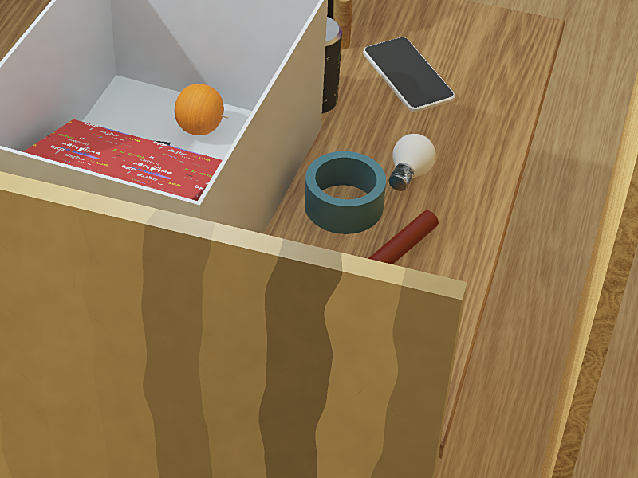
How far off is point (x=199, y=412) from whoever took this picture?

134 cm, roughly.

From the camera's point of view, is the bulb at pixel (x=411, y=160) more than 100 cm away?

yes

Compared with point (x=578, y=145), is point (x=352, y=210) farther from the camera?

no

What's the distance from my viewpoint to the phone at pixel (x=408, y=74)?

The depth is 198 cm.

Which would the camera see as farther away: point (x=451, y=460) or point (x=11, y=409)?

My answer is point (x=451, y=460).

